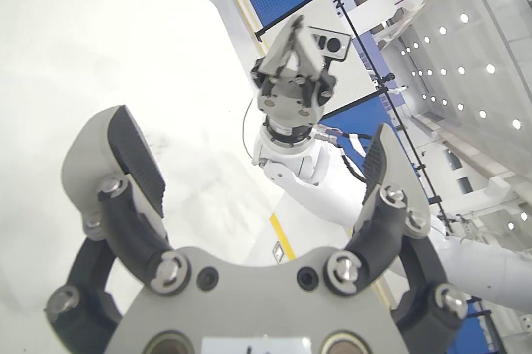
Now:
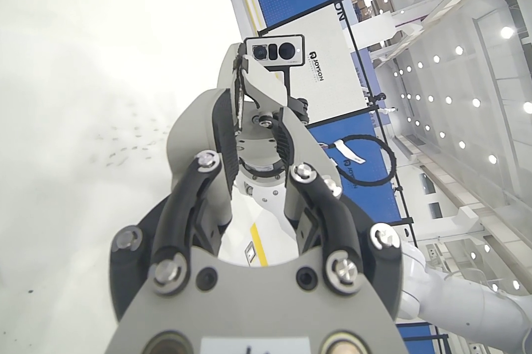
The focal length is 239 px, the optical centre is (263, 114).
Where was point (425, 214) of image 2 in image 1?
[455, 191]
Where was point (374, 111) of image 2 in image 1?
[384, 93]
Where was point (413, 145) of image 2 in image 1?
[432, 122]
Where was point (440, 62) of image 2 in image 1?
[447, 33]
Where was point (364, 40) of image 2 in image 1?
[364, 24]
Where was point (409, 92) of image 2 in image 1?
[419, 69]
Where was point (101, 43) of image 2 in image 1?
[87, 71]
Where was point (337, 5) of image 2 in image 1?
out of view
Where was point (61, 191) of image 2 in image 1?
[64, 213]
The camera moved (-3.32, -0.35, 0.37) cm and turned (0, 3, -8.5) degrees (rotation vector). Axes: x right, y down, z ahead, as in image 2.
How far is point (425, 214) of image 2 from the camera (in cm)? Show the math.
In image 1: (455, 191)
Lens distortion: too large to triangulate
Depth by eye ~ 606.9 cm
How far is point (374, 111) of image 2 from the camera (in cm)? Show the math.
In image 1: (384, 93)
Lens distortion: small
Corrected for the turn = (384, 93) rotated by (0, -3, 8.5) degrees = (370, 110)
Disparity in x = 370 - 374 = -4 px, too small to triangulate
Depth by eye ~ 277.2 cm
